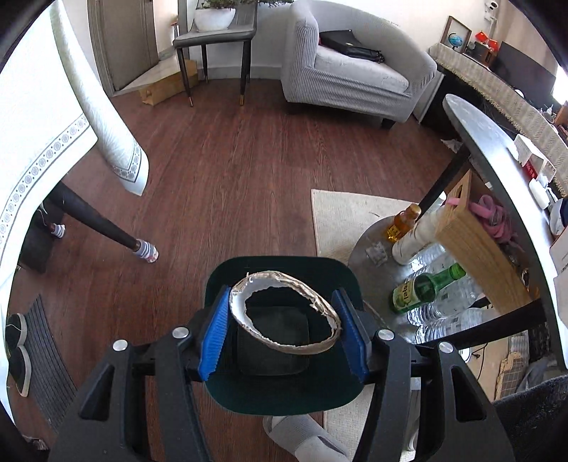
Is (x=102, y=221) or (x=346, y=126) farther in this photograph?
(x=346, y=126)

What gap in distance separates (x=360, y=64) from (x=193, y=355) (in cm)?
107.8

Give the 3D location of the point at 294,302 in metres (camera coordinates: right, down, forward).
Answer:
(0.030, 0.162, 0.512)

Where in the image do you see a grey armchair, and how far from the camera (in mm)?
[355,75], 716 mm

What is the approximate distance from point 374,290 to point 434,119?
1.506 m

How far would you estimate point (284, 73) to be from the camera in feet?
2.728

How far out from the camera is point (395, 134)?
104.9 cm

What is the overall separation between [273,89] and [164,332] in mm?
1386

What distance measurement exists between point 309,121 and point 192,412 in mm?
1135

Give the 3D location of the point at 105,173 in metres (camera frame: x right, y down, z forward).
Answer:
(-0.793, -0.276, 0.713)

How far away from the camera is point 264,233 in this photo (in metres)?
0.646

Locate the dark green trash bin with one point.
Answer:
(284, 395)

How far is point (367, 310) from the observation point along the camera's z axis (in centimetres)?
42.7

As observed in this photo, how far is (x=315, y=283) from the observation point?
0.384 m

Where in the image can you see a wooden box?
(476, 242)

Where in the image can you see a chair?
[217,39]

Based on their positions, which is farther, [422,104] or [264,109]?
[422,104]

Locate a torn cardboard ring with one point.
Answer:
(321, 347)

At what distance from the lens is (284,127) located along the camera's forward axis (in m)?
0.928

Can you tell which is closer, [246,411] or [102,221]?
[246,411]

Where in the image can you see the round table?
(497,149)

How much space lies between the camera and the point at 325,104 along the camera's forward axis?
34.45 inches

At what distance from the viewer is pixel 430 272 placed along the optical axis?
364mm
